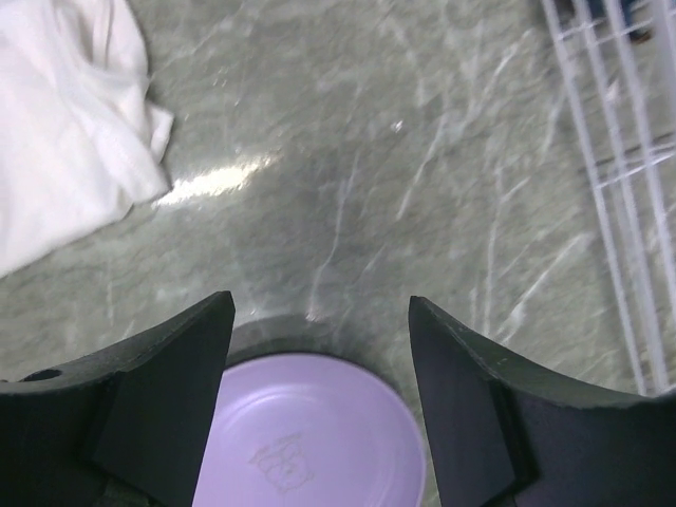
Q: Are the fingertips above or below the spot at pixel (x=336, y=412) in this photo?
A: above
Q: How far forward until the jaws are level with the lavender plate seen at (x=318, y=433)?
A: approximately 1.4 centimetres
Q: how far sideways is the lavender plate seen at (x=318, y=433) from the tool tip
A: left: 0.8 centimetres
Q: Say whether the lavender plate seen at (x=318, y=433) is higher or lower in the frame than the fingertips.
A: lower
